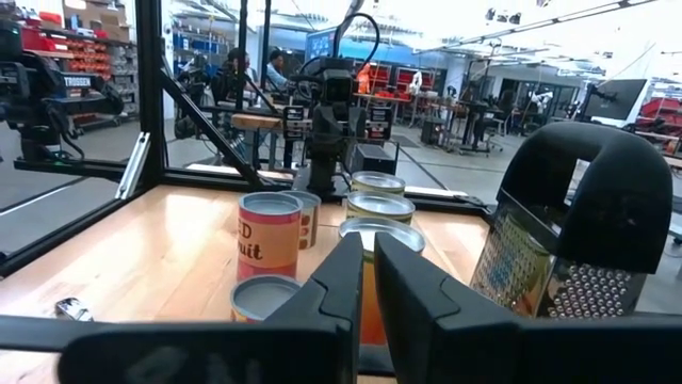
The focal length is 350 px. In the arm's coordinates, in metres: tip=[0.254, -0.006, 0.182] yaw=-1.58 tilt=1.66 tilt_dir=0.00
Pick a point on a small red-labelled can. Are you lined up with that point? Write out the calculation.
Small red-labelled can: at (311, 201)
Where the gripper would land, going straight down: below the image
Gap right in the image: about -0.036 m
Gap up in the image: about 0.332 m
Image right, in the arm's axes = (cos(yaw), sin(yaw)) = (cos(-1.58), sin(-1.58)) = (-0.009, -1.000)
Image up, in the arm's axes = (-sin(yaw), cos(yaw)) = (1.000, -0.009)
Move = gap right * image right + gap up * image up = -0.036 * (-0.009, -1.000) + 0.332 * (1.000, -0.009) = (0.332, 0.033) m
Goal = tip + move = (0.254, -0.006) + (0.332, 0.033) = (0.586, 0.027) m
Distance to move = sqrt(0.332^2 + 0.033^2) = 0.334 m
Lined up (within 0.02 m)? 0.334 >= 0.02, so no
